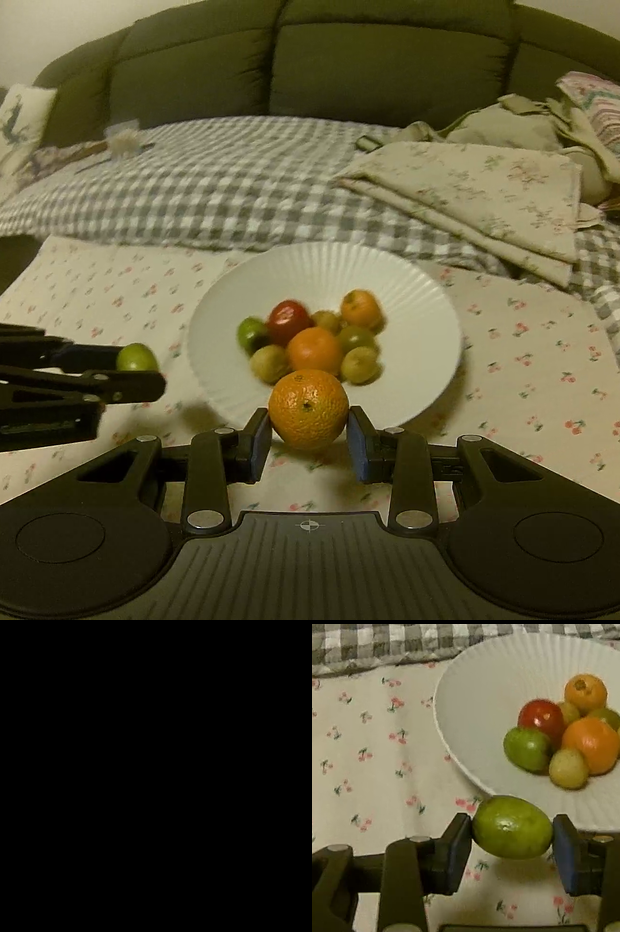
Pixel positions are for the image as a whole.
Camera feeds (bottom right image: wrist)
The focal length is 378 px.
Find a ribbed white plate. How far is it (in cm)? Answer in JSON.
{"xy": [618, 657], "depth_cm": 34.6}
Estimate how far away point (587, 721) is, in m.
0.267
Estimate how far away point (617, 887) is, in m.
0.076
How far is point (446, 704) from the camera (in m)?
0.264
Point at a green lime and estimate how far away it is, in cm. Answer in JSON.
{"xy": [512, 834], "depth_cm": 14.6}
